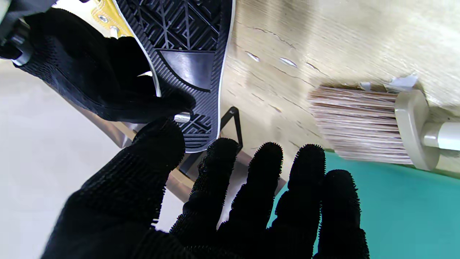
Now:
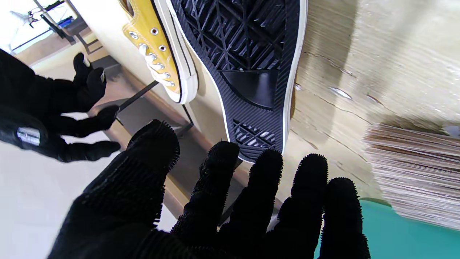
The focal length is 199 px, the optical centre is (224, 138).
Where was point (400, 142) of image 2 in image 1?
[331, 99]
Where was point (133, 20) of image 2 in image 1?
[101, 4]
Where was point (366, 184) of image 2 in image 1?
[319, 137]
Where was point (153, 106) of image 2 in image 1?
hidden
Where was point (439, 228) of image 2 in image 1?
[370, 164]
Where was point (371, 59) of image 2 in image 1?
[304, 33]
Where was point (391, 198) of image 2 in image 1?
[333, 145]
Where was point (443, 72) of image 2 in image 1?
[351, 41]
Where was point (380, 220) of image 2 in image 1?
[331, 164]
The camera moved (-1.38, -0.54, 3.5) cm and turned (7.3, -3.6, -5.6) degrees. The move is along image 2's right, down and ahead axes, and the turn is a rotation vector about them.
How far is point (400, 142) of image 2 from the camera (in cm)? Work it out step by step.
Same point in image 1: (331, 99)
Lens distortion: small
Without the rotation = (331, 99) rotated by (-7.3, 3.6, 5.6) degrees = (348, 135)
Shift in x = 348 − 400 = -52 px
Pixels from centre = 348 − 224 = 124 px
Depth = (focal length × move right − pixels from centre × move ahead) / shift = (199 × (-1.38) − 124 × 3.5) / (-52) = (-274.62 − 434) / (-52) = -708.62 / (-52) = 13.6 cm
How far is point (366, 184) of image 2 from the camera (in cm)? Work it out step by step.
Same point in image 1: (319, 137)
Lens distortion: small
Without the rotation = (319, 137) rotated by (-7.3, 3.6, 5.6) degrees = (334, 173)
Shift in x = 334 − 366 = -32 px
Pixels from centre = 334 − 224 = 110 px
Depth = (focal length × move right − pixels from centre × move ahead) / shift = (199 × (-1.38) − 110 × 3.5) / (-32) = (-274.62 − 385) / (-32) = -659.62 / (-32) = 20.6 cm
